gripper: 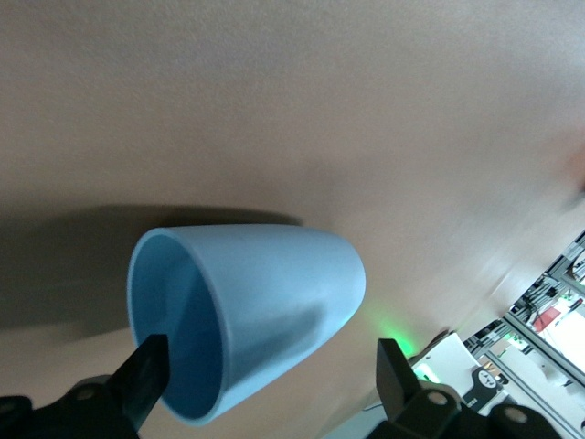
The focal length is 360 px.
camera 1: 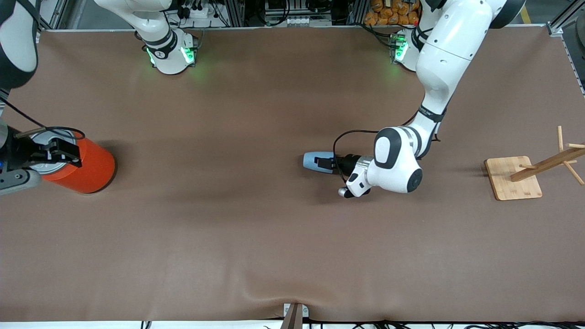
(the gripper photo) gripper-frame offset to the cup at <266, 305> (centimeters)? 0.0 centimeters left, then 3.5 centimeters up, then 3.2 centimeters back
